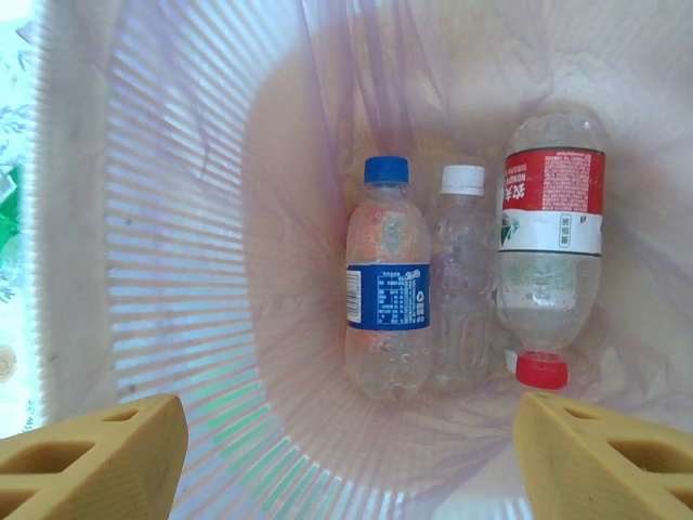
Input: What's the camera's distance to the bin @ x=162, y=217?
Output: Looks like 148mm.
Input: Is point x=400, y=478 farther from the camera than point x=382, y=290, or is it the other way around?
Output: point x=382, y=290
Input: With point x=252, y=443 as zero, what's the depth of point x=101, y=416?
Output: About -90mm.
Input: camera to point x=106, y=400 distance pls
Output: Roughly 117mm from the viewpoint.
